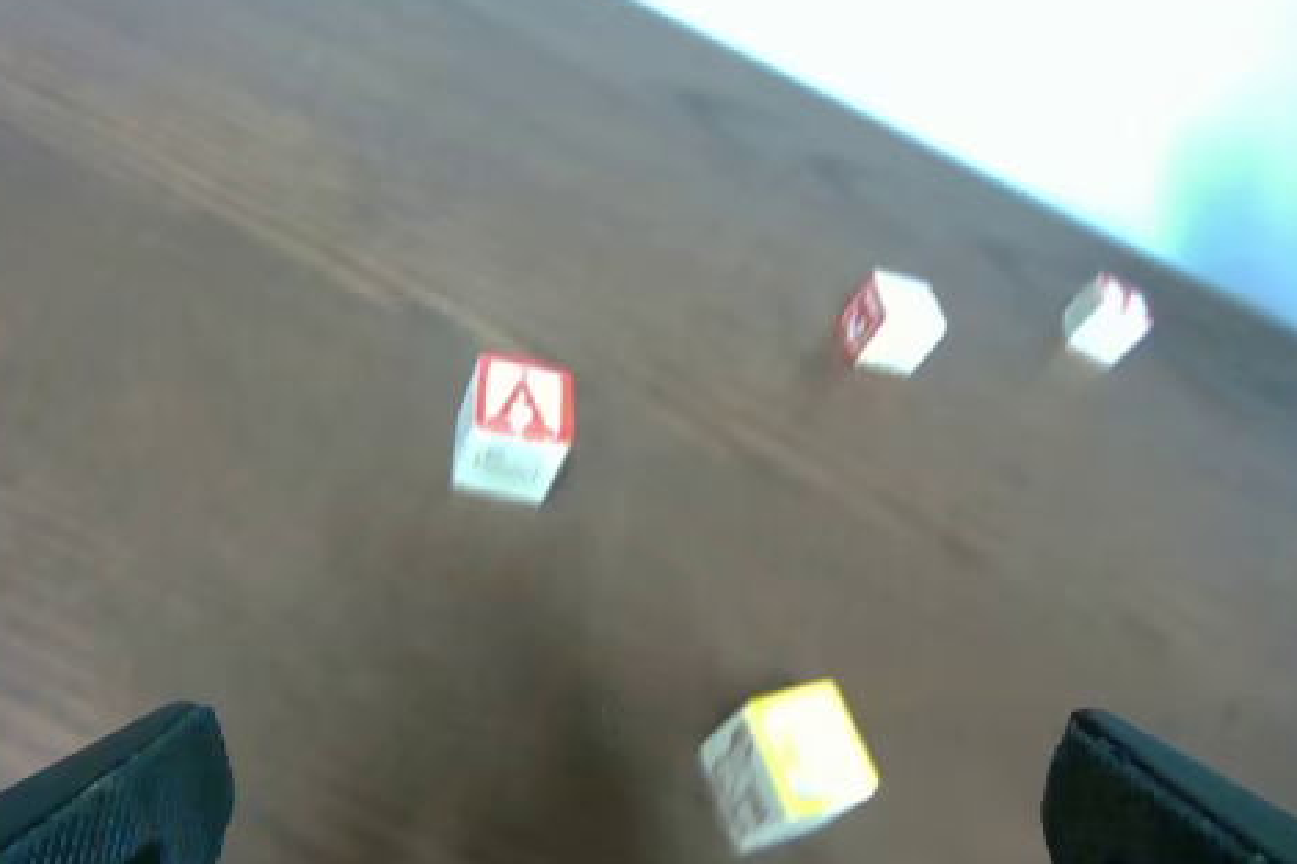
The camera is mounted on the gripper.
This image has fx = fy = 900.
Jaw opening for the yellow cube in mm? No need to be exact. Approximately 44 mm
